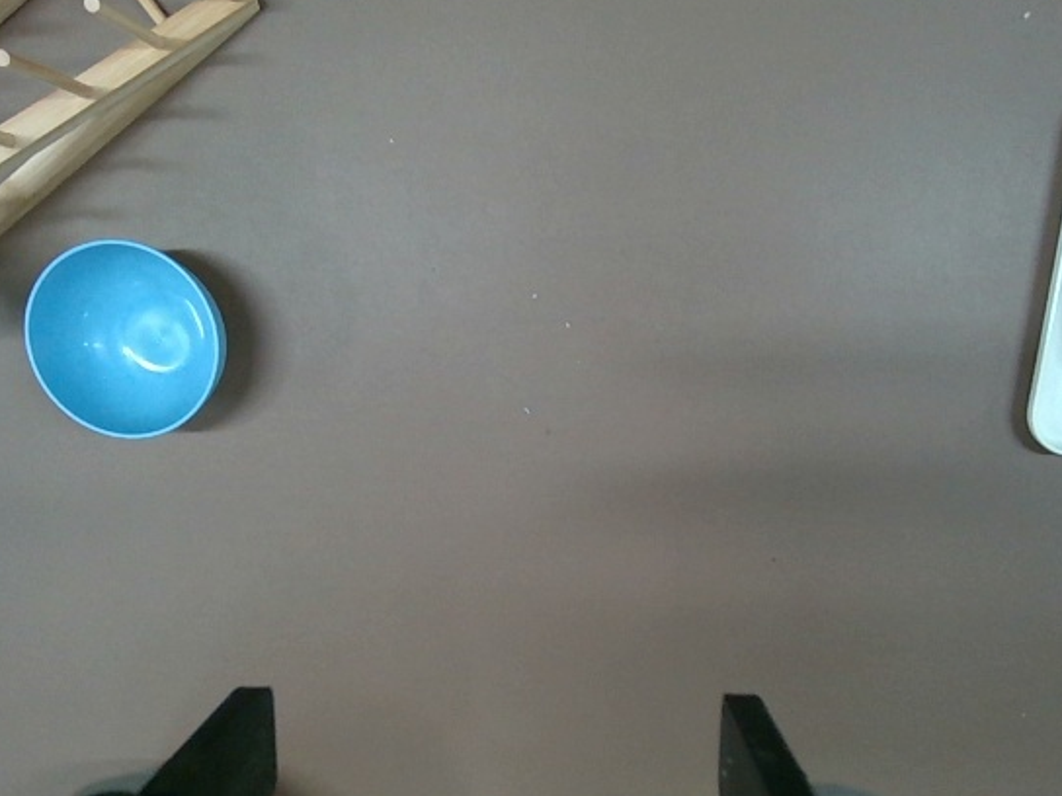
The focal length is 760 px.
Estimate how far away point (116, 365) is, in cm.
55.2
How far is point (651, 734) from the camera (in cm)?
62.7
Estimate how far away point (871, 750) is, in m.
0.628
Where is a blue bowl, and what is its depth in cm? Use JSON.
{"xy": [122, 326], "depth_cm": 54.9}
